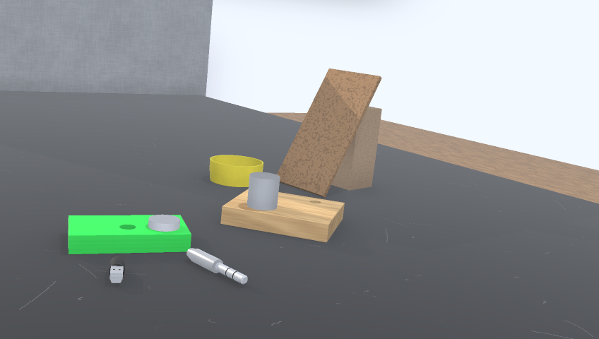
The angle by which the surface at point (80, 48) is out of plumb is 0 degrees.
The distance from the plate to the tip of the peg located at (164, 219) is 0.6cm.
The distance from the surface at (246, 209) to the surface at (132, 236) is 11.9cm.
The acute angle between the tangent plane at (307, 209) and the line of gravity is 90 degrees.
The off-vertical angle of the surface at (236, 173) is 3 degrees.
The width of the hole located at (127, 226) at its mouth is 1.3cm.
